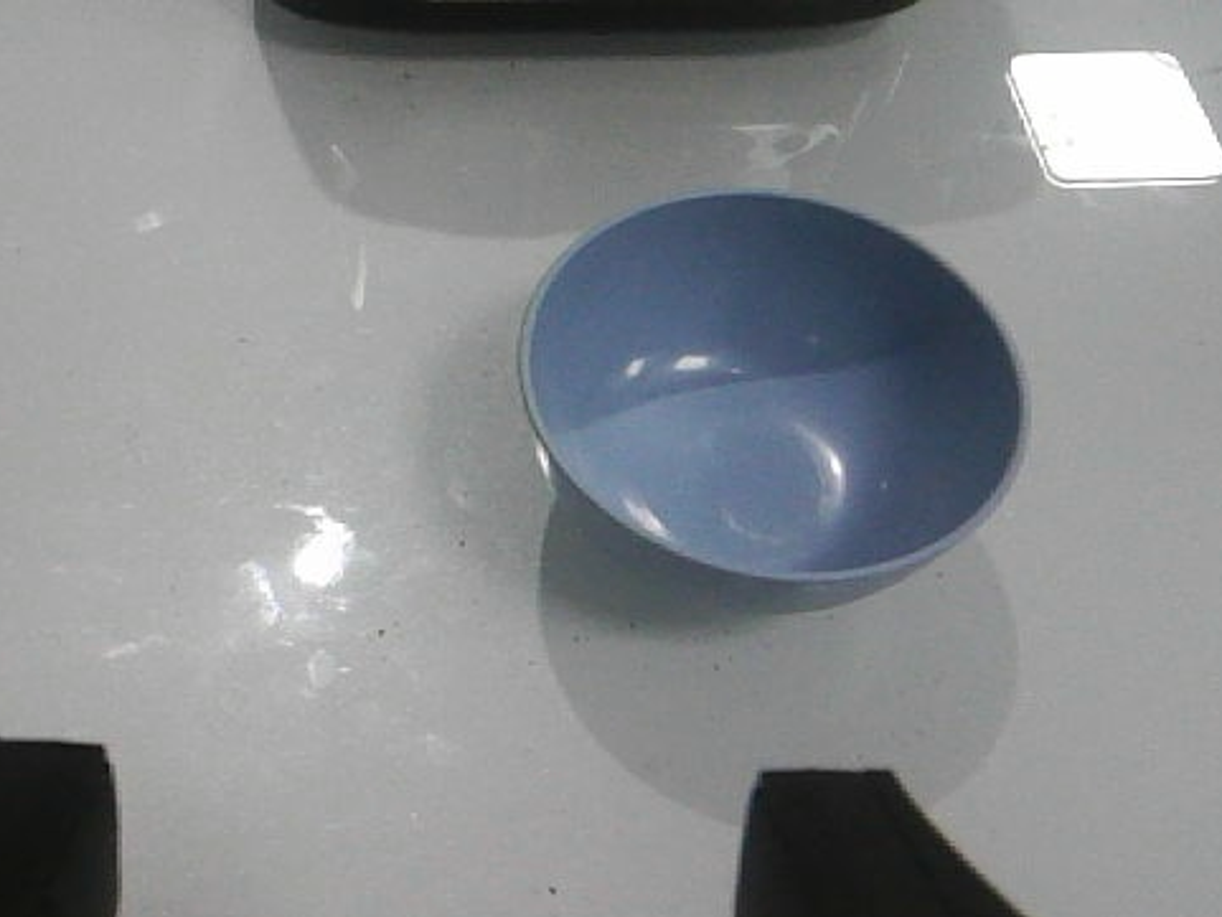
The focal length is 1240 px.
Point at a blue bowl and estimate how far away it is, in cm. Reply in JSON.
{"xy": [760, 374], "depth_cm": 39.7}
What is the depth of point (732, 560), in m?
0.365
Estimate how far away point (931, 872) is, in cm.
9.3
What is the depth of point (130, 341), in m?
0.410
